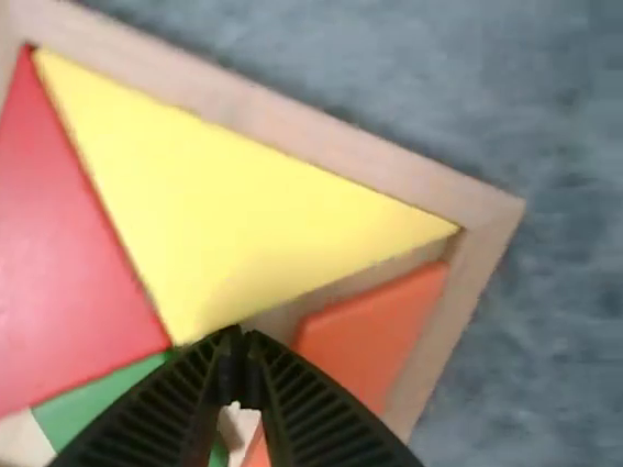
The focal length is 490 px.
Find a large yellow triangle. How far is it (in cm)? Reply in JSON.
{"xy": [233, 228], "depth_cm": 11.8}
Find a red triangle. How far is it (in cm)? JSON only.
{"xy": [53, 312], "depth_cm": 12.1}
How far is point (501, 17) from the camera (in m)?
0.109
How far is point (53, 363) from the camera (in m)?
0.124
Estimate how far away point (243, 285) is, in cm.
12.2
